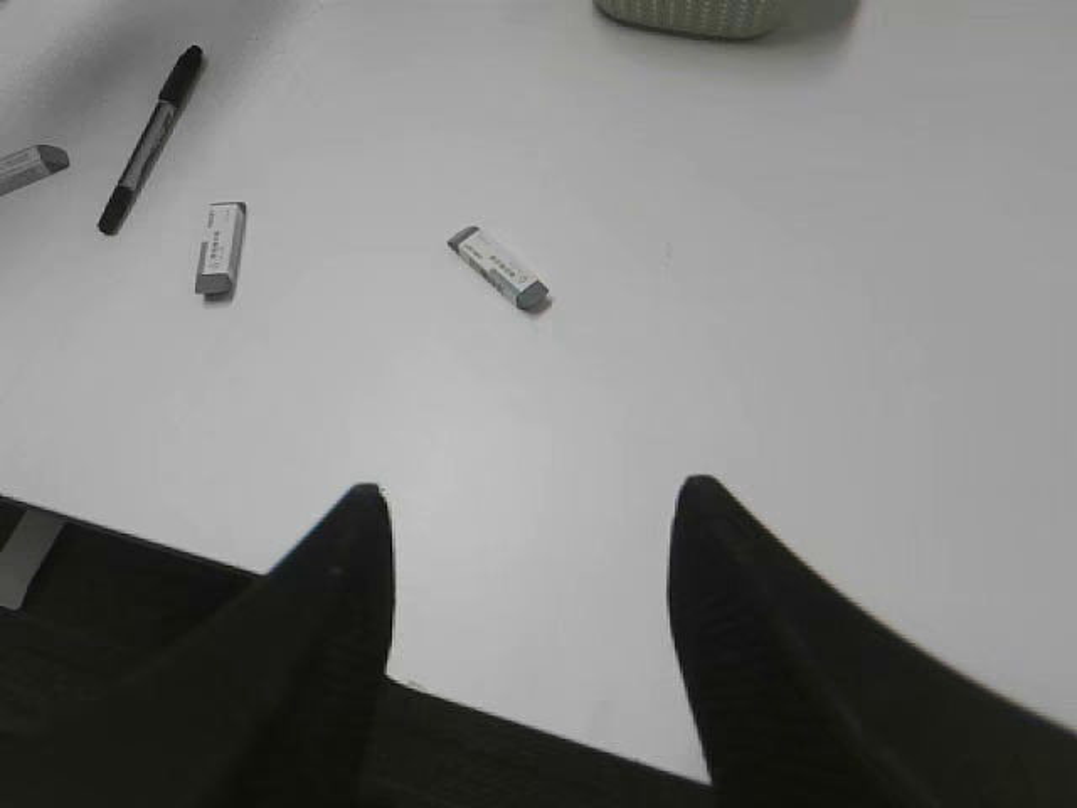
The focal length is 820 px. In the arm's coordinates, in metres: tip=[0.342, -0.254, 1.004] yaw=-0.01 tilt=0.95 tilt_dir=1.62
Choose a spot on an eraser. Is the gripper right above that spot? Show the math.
Eraser: pixel (222, 248)
Going straight down, the gripper lands at: (573, 733)
Error right in the picture ≈ -0.167 m
Error up in the picture ≈ 0.230 m
Picture right, in the arm's axes = (cos(yaw), sin(yaw)) = (cos(-0.01), sin(-0.01)) = (1.000, -0.010)
Picture up, in the arm's axes = (-sin(yaw), cos(yaw)) = (0.010, 1.000)
Move = error right × picture right + error up × picture up = -0.167 × (1.000, -0.010) + 0.230 × (0.010, 1.000) = (-0.165, 0.232) m
New position = tip + move = (0.342, -0.254) + (-0.165, 0.232) = (0.177, -0.022) m
Distance to move = √((-0.165)² + 0.232²) = 0.285 m
Lined up (within 0.02 m)? 0.285 ≥ 0.02, so no
